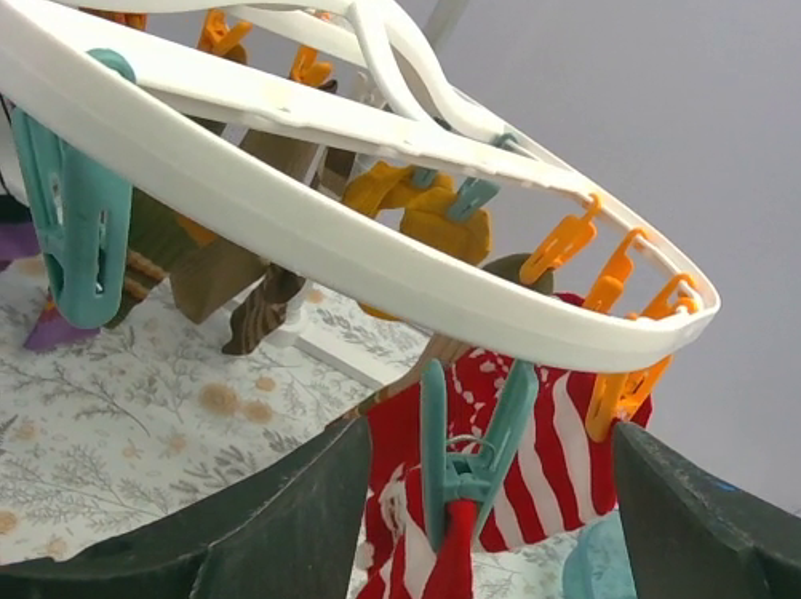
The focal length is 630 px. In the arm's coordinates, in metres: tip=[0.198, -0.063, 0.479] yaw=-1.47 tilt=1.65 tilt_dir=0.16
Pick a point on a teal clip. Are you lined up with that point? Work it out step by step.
Teal clip: at (80, 202)
Spot straight below the gripper: below the picture
Error right in the picture ≈ -0.104 m
Error up in the picture ≈ 0.041 m
Picture right, in the arm's axes = (cos(yaw), sin(yaw)) = (cos(-1.47), sin(-1.47)) = (0.101, -0.995)
Picture up, in the arm's axes = (-sin(yaw), cos(yaw)) = (0.995, 0.101)
Move = error right × picture right + error up × picture up = -0.104 × (0.101, -0.995) + 0.041 × (0.995, 0.101) = (0.030, 0.108) m
New position = tip + move = (0.198, -0.063) + (0.030, 0.108) = (0.228, 0.045) m
Distance to move = √(0.030² + 0.108²) = 0.112 m
Lined up (within 0.02 m)? 0.112 ≥ 0.02, so no
